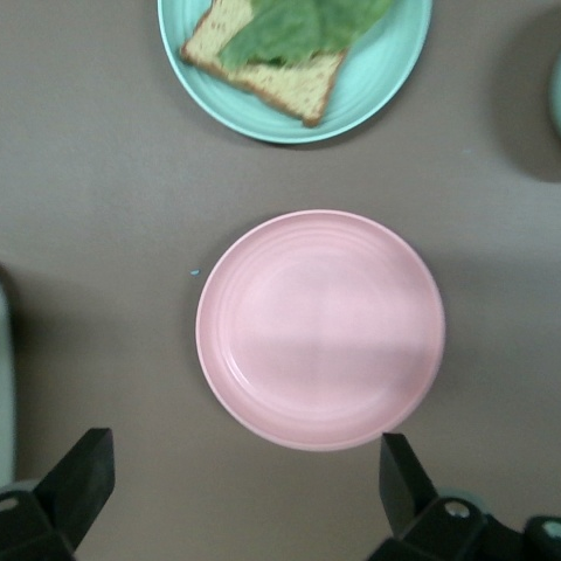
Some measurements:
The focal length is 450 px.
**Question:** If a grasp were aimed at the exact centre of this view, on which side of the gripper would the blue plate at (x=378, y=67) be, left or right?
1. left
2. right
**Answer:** 2

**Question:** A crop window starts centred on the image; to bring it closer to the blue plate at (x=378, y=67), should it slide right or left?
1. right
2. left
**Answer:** 1

